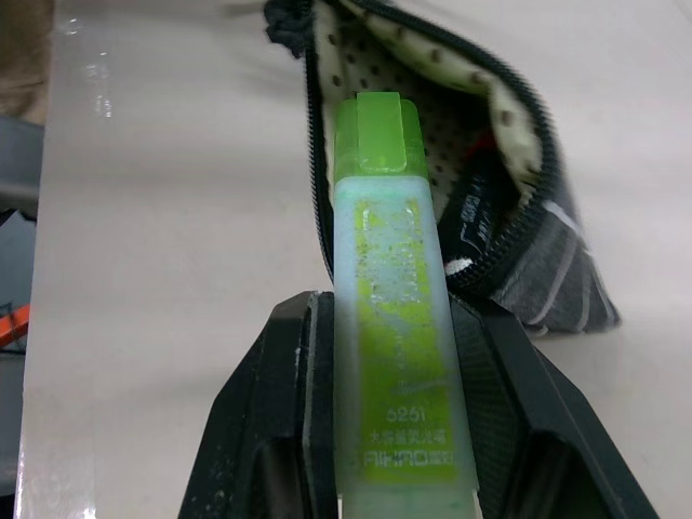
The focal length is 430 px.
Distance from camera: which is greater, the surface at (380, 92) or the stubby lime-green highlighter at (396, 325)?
the surface at (380, 92)
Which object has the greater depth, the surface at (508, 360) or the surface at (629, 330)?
the surface at (629, 330)
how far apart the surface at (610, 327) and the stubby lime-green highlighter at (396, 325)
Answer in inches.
6.4 inches
